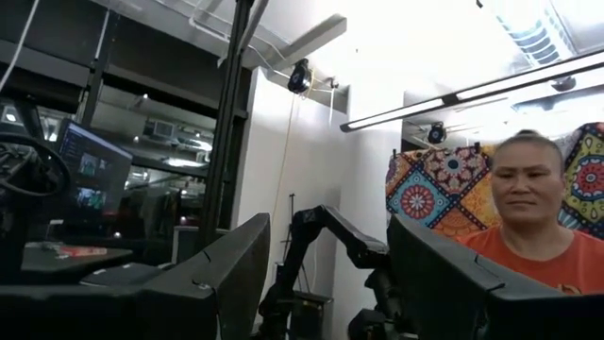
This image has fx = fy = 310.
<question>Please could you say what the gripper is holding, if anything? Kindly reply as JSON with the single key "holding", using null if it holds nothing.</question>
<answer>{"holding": null}</answer>
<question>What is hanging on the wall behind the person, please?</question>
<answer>Colourful patterned fabric</answer>
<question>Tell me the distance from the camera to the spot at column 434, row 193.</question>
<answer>6.5 ft</answer>
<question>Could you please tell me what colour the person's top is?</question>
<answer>The person's top is orange-red.</answer>
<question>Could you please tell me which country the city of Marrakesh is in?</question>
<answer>Marrakesh is in Morocco.</answer>
